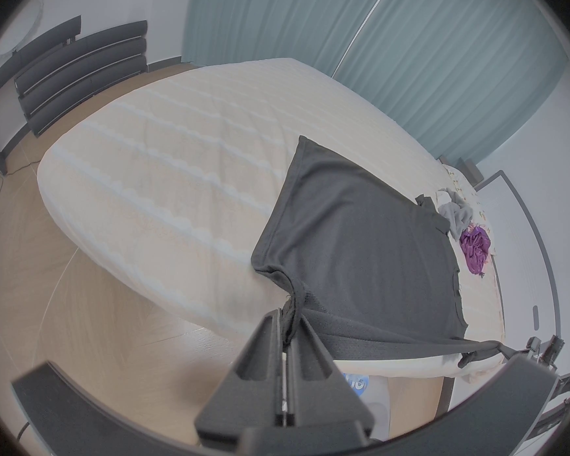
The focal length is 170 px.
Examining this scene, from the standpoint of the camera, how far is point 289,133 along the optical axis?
35.3 cm

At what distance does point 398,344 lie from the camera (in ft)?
0.629

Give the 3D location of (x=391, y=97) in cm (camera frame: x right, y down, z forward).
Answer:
(92.6, -112.6, 109.6)

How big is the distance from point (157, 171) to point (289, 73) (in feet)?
2.729

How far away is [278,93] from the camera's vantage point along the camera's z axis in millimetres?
455

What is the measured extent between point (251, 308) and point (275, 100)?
20.13 inches

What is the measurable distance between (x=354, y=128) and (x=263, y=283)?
1.981 ft

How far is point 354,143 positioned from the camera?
1.497 ft

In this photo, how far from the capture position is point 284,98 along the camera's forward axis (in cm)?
44.7

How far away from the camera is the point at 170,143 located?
0.224 meters

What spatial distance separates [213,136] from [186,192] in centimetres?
13.2

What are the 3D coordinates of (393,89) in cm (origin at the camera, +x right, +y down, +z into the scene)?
(92.2, -117.5, 103.5)

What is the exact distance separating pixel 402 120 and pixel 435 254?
1517mm

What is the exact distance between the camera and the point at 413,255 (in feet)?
1.037

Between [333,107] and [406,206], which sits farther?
[333,107]

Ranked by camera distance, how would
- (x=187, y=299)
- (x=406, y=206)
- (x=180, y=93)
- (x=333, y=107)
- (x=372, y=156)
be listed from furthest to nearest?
(x=333, y=107) → (x=372, y=156) → (x=406, y=206) → (x=180, y=93) → (x=187, y=299)

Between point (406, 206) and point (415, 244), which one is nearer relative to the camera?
point (415, 244)

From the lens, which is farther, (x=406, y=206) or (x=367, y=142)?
(x=367, y=142)

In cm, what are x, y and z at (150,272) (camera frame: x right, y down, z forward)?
(-14.7, 4.9, 15.4)

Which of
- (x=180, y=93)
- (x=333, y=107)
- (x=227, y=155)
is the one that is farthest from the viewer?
(x=333, y=107)

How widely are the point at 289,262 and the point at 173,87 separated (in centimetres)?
49.2

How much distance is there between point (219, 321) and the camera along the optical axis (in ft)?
0.542

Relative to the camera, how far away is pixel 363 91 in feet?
3.765
